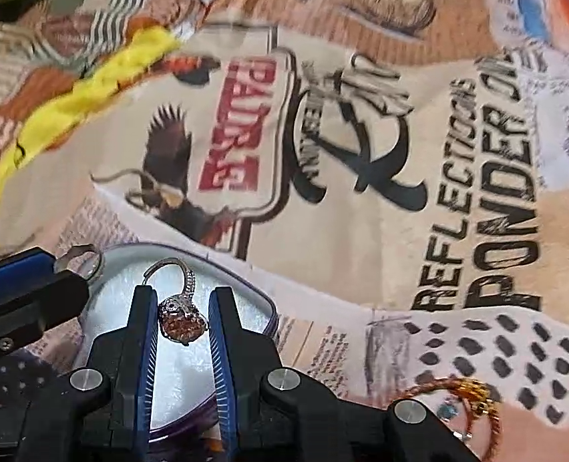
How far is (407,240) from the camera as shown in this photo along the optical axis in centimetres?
23.6

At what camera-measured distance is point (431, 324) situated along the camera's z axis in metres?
0.191

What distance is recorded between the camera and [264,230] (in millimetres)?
247

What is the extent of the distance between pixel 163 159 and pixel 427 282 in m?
0.181

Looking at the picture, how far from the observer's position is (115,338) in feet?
0.299

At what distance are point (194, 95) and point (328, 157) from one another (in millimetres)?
111

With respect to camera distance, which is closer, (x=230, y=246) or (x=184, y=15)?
(x=230, y=246)

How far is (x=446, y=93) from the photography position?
0.292 metres

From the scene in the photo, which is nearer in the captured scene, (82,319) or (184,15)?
(82,319)

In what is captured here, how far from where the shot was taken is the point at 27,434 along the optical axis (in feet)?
0.183

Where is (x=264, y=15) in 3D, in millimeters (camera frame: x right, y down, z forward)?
(-13, -253, 445)

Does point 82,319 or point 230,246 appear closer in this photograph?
point 82,319

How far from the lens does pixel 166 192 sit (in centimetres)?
25.3

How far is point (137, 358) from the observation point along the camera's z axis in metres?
0.085

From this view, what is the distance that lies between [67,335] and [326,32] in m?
0.416

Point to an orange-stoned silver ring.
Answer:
(181, 322)

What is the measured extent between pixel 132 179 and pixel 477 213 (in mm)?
220

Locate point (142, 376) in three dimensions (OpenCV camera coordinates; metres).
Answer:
(-0.029, 0.032, 0.080)
